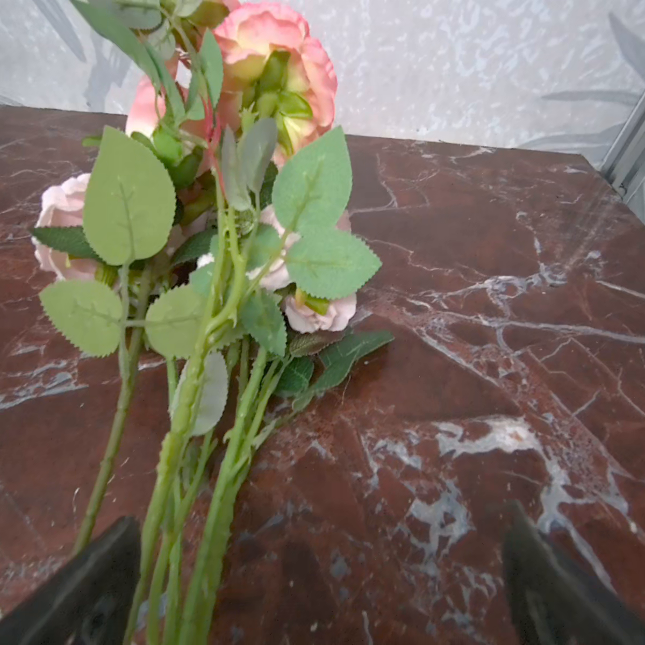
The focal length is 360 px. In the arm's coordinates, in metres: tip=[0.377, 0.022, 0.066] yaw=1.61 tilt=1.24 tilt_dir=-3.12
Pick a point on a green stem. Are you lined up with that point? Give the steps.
Green stem: pixel (128, 355)
Where the gripper would land if it went straight down: (314, 585)
Gap right in the image ≈ -0.080 m
Gap up in the image ≈ 0.066 m
Image right, in the arm's axes = (cos(yaw), sin(yaw)) = (cos(1.61), sin(1.61)) = (-0.039, 0.999)
Image up, in the arm's axes = (-sin(yaw), cos(yaw)) = (-0.999, -0.039)
Move = gap right · image right + gap up · image up = -0.080 · (-0.039, 0.999) + 0.066 · (-0.999, -0.039) = (-0.063, -0.082) m
New position = tip + move = (0.377, 0.022) + (-0.063, -0.082) = (0.314, -0.060) m
Distance to move = √((-0.063)² + (-0.082)²) = 0.103 m
Lined up (within 0.02 m)? 0.103 ≥ 0.02, so no
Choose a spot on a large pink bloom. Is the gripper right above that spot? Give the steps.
Large pink bloom: pixel (264, 28)
Where the gripper would land if it went straight down: (314, 585)
Gap right in the image ≈ -0.033 m
Gap up in the image ≈ 0.201 m
Image right, in the arm's axes = (cos(yaw), sin(yaw)) = (cos(1.61), sin(1.61)) = (-0.039, 0.999)
Image up, in the arm's axes = (-sin(yaw), cos(yaw)) = (-0.999, -0.039)
Move = gap right · image right + gap up · image up = -0.033 · (-0.039, 0.999) + 0.201 · (-0.999, -0.039) = (-0.200, -0.041) m
New position = tip + move = (0.377, 0.022) + (-0.200, -0.041) = (0.177, -0.019) m
Distance to move = √((-0.200)² + (-0.041)²) = 0.204 m
Lined up (within 0.02 m)? 0.204 ≥ 0.02, so no
